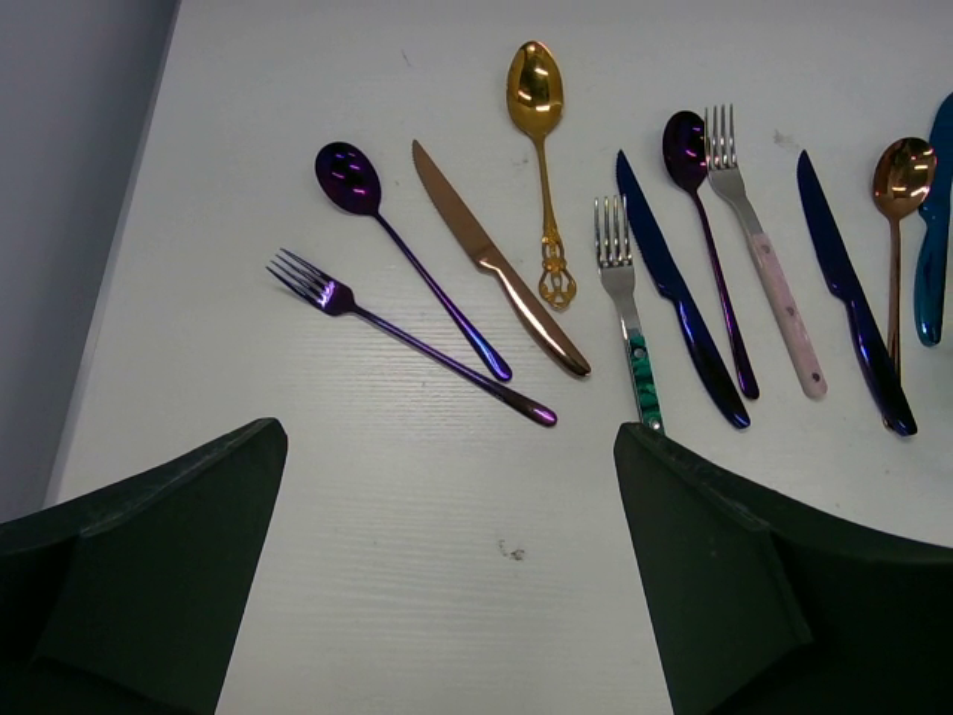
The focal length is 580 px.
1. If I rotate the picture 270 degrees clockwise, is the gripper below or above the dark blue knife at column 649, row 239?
below
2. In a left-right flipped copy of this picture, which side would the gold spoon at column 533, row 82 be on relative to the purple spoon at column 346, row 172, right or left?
left
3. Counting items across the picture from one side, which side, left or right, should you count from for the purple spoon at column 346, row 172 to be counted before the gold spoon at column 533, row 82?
left
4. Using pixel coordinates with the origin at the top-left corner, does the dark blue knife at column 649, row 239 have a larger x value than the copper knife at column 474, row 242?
yes
